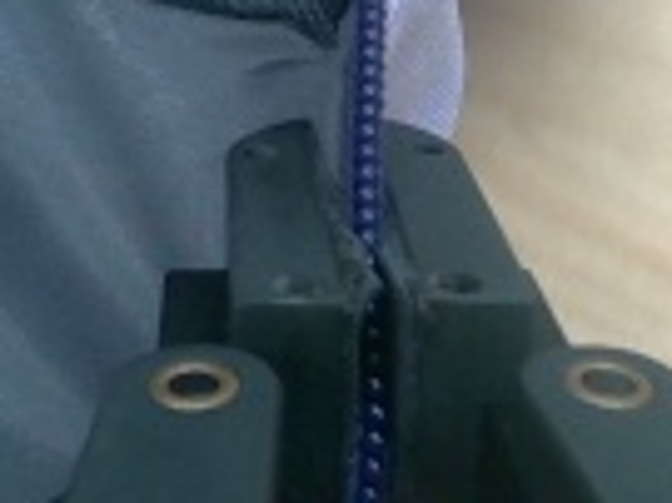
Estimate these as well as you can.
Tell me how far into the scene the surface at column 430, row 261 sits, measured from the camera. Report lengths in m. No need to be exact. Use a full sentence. The surface at column 430, row 261 is at a depth of 0.08 m.
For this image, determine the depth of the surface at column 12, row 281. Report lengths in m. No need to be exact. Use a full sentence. Along the camera's viewing axis, the surface at column 12, row 281 is 0.11 m out.
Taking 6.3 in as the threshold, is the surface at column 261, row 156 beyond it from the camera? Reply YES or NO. NO.
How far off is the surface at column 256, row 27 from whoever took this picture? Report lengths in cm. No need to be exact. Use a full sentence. The z-distance from the camera to the surface at column 256, row 27 is 14 cm.
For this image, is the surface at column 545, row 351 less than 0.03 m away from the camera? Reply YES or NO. NO.
